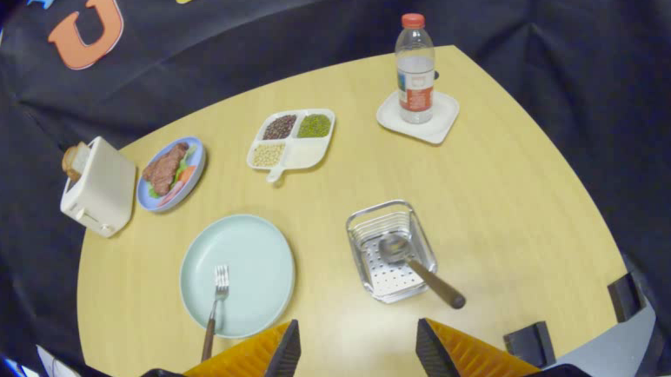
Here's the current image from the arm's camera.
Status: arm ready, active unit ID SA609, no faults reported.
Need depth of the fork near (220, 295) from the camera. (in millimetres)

about 359 mm

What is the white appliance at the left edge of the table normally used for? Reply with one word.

Toasting

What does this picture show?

It shows a tabletop set with dishes, food, utensils, a bottle and a toaster, seen from above a gripper.

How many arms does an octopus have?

Eight arms

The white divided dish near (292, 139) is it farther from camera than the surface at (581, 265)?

yes

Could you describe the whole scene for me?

A light wooden table with a curved edge holds a toaster with bread, an oval dish of meat, a divided dish of beans or grains, and a bottle on a small white plate. Nearer the camera are a pale green plate with a fork on it and a metal basket with a ladle or spoon resting inside. Dark fabric surrounds the table, and gripper fingers show at the bottom edge.

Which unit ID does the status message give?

The active unit ID is SA609.

